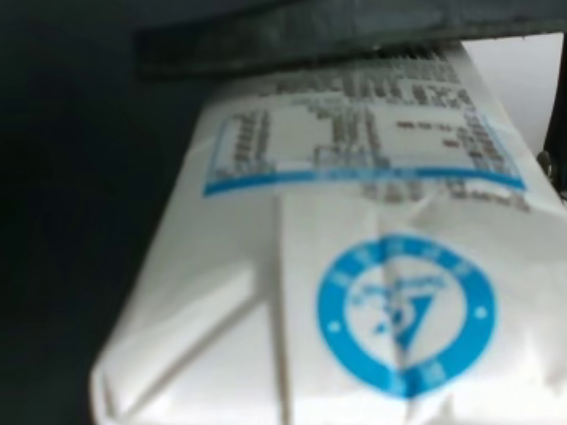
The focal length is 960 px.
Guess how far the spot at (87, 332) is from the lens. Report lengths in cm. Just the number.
43.8
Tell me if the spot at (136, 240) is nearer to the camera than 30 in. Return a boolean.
true
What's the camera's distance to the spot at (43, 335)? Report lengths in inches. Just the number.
16.4
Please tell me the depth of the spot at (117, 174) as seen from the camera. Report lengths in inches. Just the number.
18.3
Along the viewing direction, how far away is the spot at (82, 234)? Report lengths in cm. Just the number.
44.1
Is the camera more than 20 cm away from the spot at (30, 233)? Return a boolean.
true
